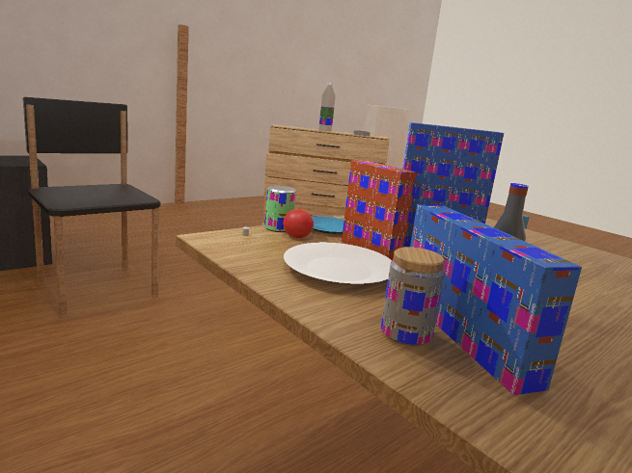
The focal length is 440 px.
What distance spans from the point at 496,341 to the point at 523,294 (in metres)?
0.09

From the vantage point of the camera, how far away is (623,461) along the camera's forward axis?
47.2 cm

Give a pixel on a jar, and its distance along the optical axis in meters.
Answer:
(413,296), 0.631 meters

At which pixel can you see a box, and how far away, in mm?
[499, 297], 588 mm

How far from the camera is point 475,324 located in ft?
2.09

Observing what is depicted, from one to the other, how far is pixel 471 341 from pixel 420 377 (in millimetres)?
112

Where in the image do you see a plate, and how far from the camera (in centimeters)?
(339,262), 96.0 centimeters

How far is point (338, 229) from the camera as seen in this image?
3.962 feet

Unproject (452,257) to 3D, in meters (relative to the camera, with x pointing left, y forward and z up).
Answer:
(-0.215, 0.688, -0.033)

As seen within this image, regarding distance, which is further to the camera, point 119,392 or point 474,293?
point 119,392

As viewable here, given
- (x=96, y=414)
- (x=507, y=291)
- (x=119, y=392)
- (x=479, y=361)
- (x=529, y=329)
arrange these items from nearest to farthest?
1. (x=529, y=329)
2. (x=507, y=291)
3. (x=479, y=361)
4. (x=96, y=414)
5. (x=119, y=392)

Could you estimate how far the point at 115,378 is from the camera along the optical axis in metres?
1.50

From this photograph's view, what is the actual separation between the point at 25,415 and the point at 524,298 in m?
1.40

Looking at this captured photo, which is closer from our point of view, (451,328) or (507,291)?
(507,291)

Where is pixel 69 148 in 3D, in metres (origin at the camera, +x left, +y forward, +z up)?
(1.115, 2.016, 0.402)

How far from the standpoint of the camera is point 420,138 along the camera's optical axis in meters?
0.98

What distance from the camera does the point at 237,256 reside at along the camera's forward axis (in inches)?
37.19

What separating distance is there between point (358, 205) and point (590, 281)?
56.7cm

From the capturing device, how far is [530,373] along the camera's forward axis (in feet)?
1.84

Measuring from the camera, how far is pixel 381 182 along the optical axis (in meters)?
0.99
